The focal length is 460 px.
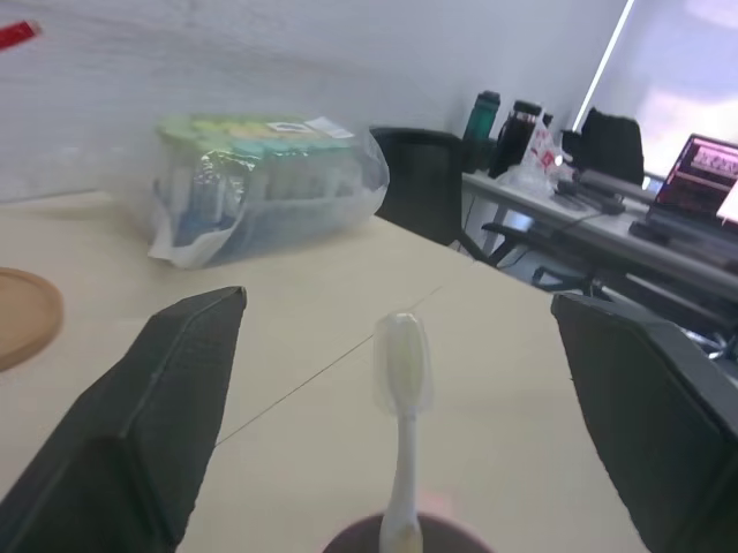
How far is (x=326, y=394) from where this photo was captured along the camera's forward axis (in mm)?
364

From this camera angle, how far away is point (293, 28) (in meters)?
0.756

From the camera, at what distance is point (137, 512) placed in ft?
0.201

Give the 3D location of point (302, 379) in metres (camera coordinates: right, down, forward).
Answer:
(-0.054, 0.083, 0.374)

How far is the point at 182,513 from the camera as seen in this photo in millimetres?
67

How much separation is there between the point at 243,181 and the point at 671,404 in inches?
18.85

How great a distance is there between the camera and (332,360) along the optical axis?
0.405 m

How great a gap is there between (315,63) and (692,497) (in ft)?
2.910

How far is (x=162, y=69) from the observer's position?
24.25 inches

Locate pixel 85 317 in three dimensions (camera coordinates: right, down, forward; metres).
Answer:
(-0.243, 0.034, 0.386)

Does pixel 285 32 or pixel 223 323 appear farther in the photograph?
pixel 285 32

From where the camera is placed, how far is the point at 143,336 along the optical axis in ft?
0.230

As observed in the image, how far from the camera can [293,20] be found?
2.458 ft

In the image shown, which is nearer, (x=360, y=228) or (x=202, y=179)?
(x=202, y=179)

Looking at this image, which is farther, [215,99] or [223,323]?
[215,99]

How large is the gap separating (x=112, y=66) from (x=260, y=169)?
257 millimetres

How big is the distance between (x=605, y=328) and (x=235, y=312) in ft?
0.234
